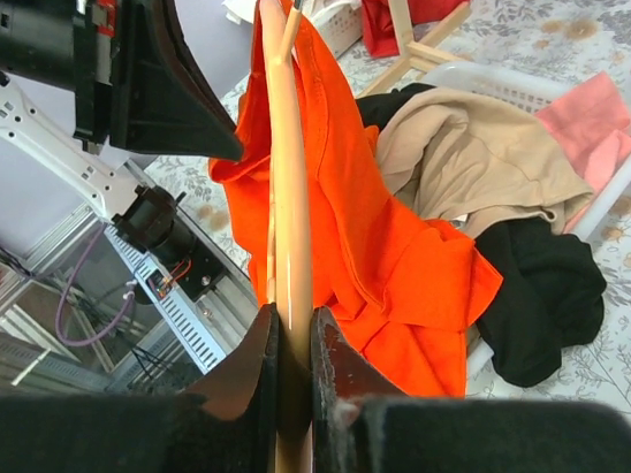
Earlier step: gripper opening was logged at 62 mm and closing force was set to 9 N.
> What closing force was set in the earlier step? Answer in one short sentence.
The closing force was set to 9 N.
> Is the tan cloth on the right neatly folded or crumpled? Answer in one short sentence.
The tan cloth is crumpled.
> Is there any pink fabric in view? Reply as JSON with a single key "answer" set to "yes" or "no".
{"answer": "yes"}
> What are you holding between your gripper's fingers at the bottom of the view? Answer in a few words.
A long, smooth, light-wood piece
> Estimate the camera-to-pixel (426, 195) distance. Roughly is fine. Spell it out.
four hundred seventy-seven millimetres
